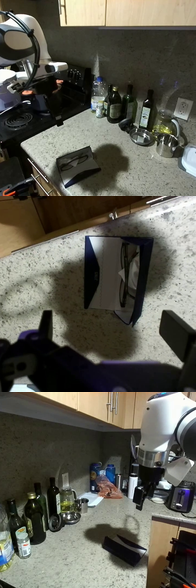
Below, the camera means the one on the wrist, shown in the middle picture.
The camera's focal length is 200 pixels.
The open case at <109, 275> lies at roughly 0.422 m from the camera.
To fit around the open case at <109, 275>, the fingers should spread 0.128 m.
